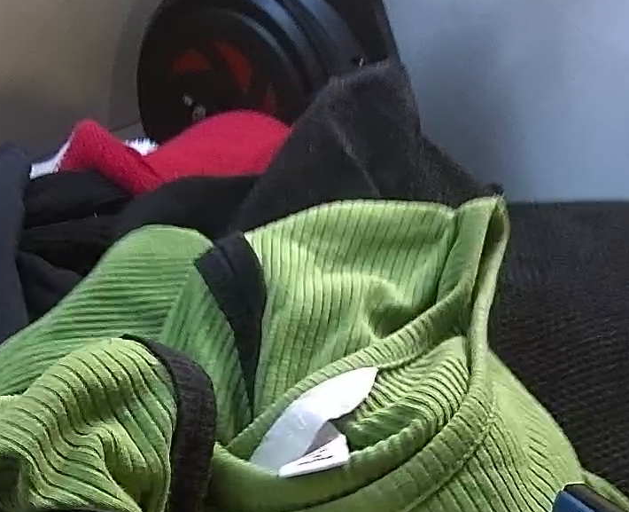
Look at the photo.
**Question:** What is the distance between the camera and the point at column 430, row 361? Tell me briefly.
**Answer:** Roughly 15.1 cm from the viewpoint.

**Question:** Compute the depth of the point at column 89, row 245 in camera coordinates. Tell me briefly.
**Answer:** 27.7 cm, roughly.

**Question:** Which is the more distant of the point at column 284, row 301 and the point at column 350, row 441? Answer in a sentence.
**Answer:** That would be the point at column 284, row 301.

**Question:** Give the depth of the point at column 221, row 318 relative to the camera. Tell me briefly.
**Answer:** About 18.1 cm.

